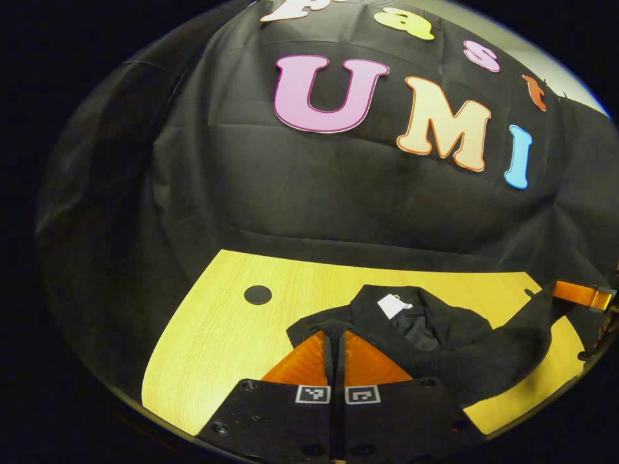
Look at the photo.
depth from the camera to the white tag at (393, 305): 32.8 cm
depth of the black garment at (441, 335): 24.6 cm
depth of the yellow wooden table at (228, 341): 24.6 cm
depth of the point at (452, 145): 43.8 cm
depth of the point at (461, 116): 38.5 cm
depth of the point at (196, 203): 62.9 cm
